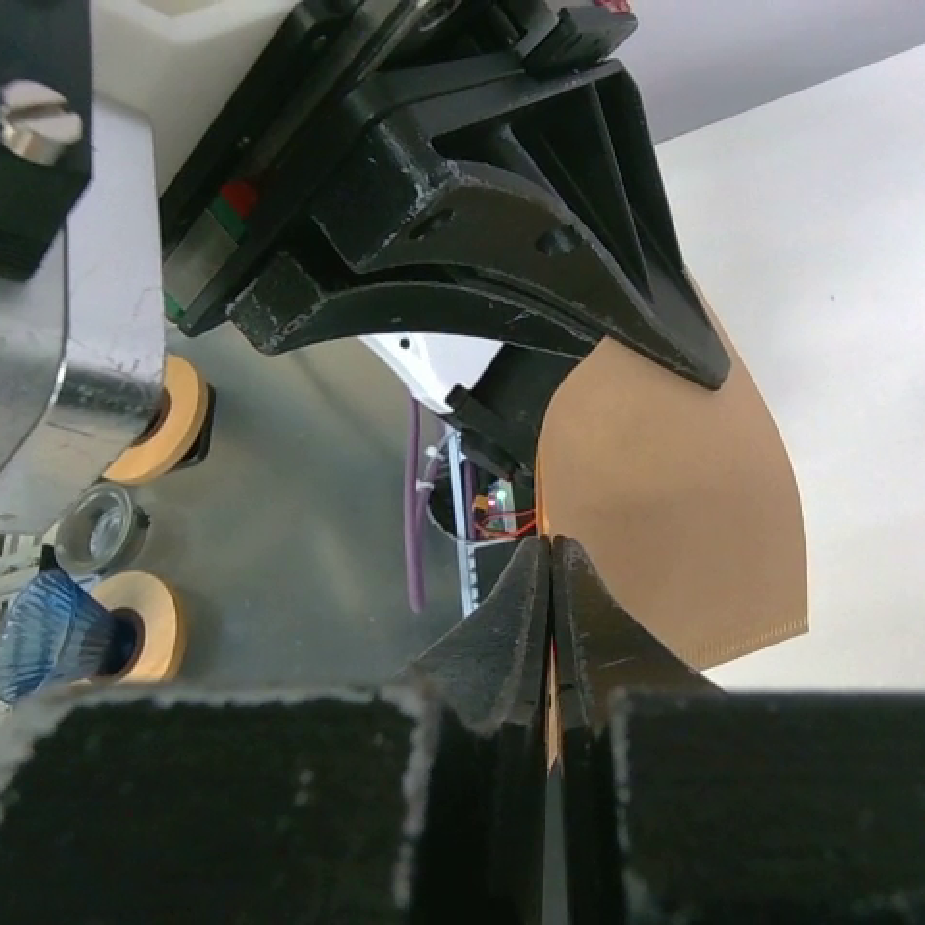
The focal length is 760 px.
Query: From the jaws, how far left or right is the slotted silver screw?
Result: 44 millimetres left
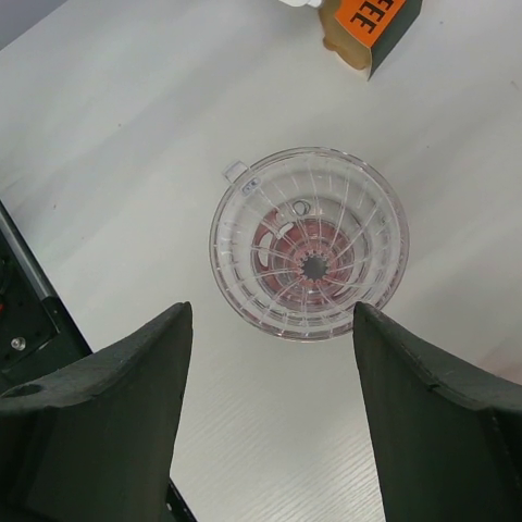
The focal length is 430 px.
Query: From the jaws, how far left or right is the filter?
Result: 25 millimetres right
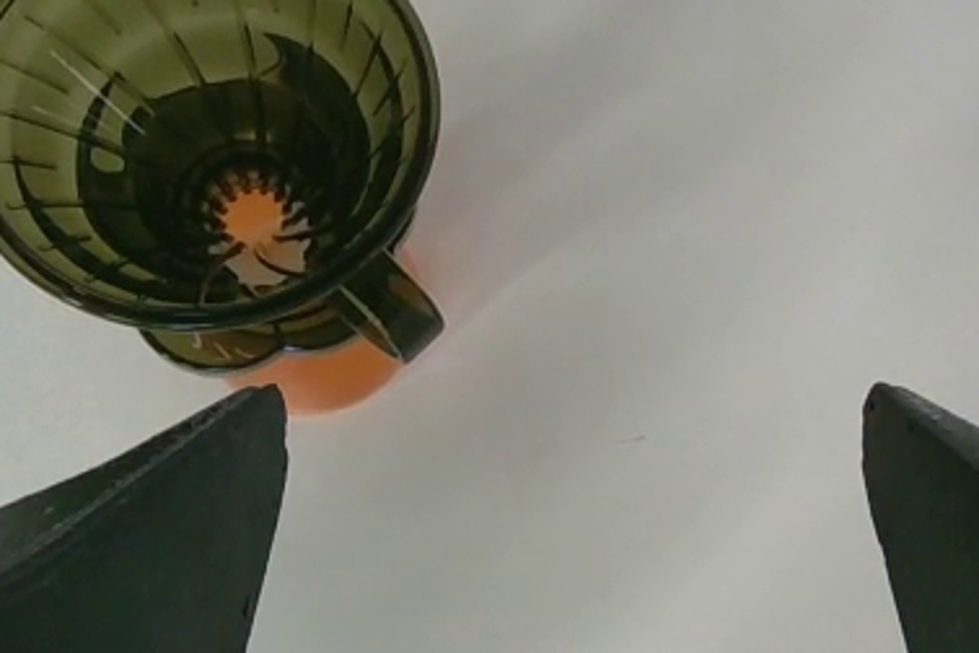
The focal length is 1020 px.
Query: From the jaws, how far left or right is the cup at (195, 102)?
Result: 103 millimetres left
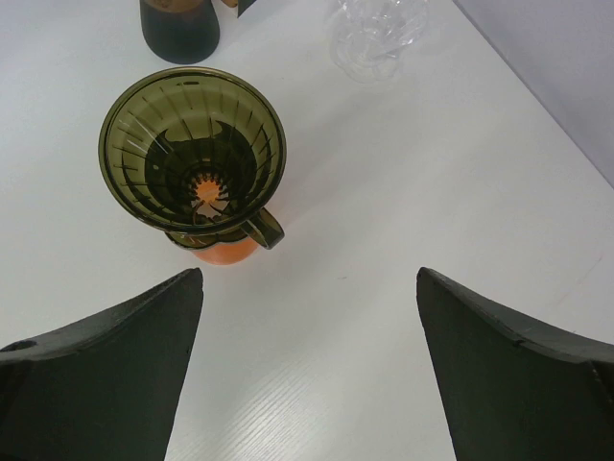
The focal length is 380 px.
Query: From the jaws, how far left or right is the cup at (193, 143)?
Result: 83 millimetres left
